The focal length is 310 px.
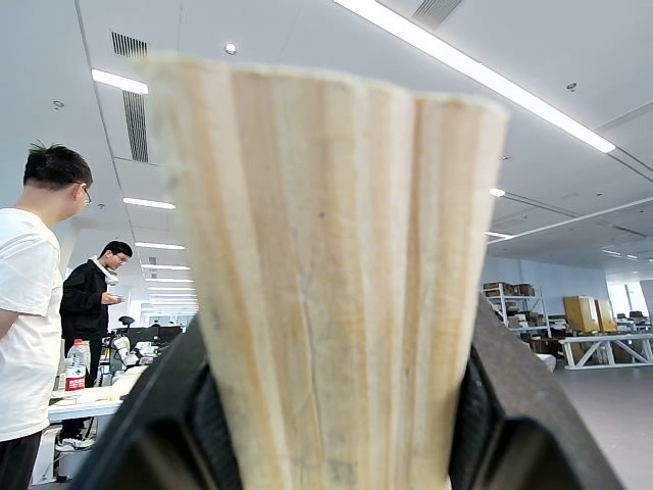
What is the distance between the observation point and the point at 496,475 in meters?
0.05

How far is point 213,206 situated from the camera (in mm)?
47

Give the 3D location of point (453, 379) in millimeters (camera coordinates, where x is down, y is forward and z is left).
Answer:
(23, 60, -22)

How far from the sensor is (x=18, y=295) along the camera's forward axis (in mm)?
855

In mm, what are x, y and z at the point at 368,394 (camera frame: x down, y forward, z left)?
(27, 61, -6)

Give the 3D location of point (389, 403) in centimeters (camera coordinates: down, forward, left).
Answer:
(2.9, 6.2, -1.0)

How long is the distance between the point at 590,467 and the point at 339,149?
0.06 meters

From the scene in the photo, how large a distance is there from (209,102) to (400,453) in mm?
73

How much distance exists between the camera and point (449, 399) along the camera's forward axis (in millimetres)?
60

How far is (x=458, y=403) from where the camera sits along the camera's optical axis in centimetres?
6.0

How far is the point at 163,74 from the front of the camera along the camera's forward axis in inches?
1.63

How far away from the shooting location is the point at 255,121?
42 mm

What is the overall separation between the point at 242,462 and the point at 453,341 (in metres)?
0.05

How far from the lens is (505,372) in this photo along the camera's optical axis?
0.177 feet

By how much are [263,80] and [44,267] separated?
119.6cm

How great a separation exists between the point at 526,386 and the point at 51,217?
53.44 inches

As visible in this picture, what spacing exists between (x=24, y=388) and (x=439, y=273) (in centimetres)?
131.0

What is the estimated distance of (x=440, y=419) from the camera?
0.203ft
